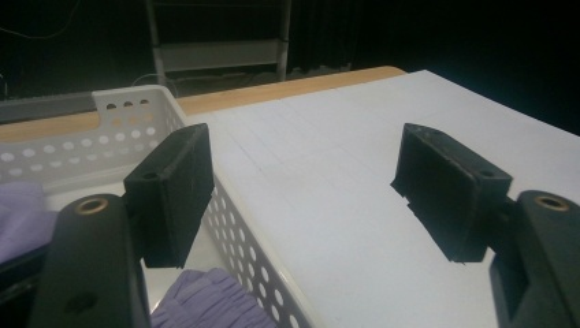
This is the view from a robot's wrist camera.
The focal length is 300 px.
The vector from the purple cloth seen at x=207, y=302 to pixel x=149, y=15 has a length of 62.3 inches.
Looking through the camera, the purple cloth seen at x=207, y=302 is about 5.9 inches away.
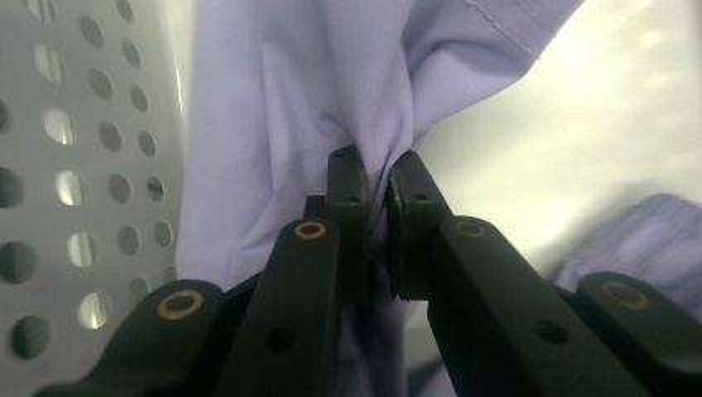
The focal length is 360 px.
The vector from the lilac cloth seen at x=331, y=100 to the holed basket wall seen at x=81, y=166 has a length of 2.8 inches.
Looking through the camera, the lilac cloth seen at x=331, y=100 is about 4.7 inches away.
